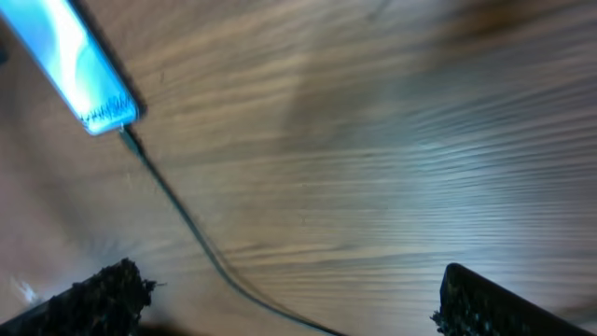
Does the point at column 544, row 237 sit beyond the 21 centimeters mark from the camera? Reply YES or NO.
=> NO
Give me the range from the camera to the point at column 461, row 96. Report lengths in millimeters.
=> 136 millimeters
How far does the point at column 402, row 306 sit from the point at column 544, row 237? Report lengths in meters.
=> 0.112 meters
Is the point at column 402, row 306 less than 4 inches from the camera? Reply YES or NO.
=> NO
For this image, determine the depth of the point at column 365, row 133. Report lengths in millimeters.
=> 164 millimeters
